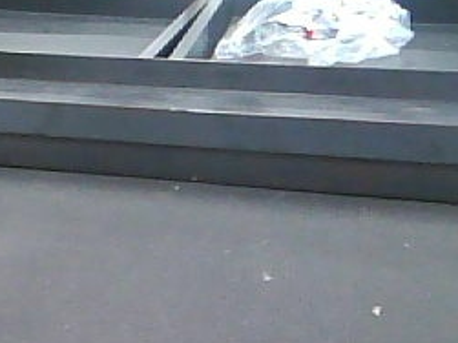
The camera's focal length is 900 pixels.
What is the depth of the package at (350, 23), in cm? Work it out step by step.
True span ≈ 29.7 cm
Endpoints: (243, 16), (409, 27)
Apparent span = √((409 − 243)² + (27 − 16)²) = 166 px
Distance = focal length × true span ÷ apparent span = 900 × 29.7 ÷ 166 = 161.0 cm
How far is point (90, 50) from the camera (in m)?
1.674
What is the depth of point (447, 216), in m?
0.850
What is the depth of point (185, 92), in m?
1.165
